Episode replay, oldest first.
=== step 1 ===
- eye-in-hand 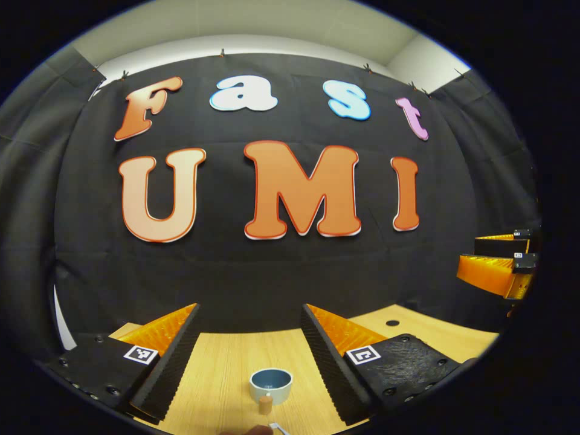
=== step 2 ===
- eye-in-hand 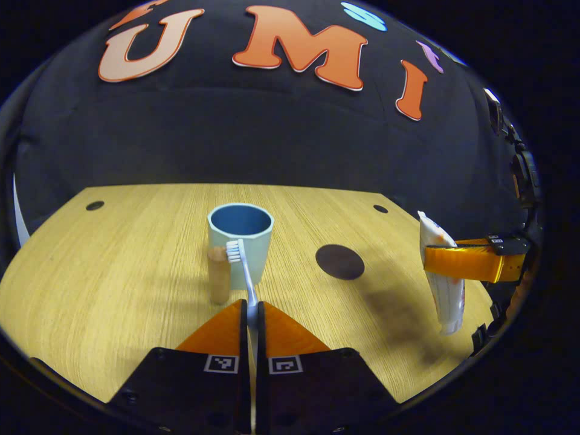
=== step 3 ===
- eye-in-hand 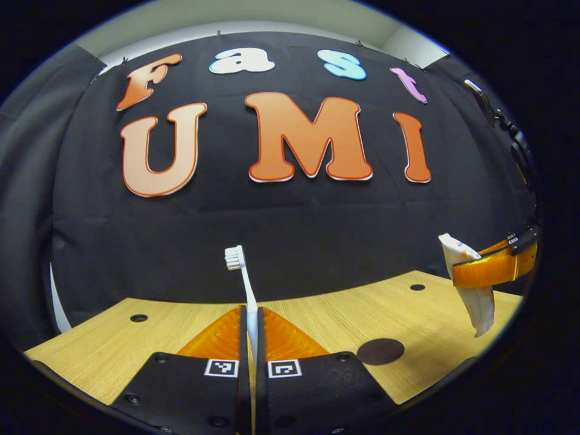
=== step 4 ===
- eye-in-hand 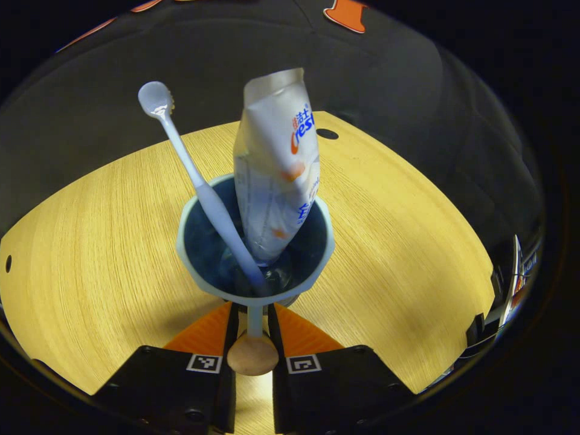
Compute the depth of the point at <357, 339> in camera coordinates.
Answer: 7.5 inches
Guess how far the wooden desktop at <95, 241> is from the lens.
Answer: 7.7 inches
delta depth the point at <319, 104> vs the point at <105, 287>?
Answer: 12.5 inches
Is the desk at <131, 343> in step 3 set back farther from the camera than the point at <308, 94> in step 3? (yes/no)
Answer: no
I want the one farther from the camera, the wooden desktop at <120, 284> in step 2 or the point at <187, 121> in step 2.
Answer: the point at <187, 121> in step 2
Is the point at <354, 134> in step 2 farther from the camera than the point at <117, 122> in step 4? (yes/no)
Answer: yes
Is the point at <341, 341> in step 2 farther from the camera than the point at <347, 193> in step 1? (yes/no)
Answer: no
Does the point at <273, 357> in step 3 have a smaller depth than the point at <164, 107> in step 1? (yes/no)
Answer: yes
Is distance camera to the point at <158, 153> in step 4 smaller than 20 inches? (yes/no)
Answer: yes
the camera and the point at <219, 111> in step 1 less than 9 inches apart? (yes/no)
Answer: no
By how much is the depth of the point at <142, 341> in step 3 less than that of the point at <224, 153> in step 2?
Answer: 8.6 inches
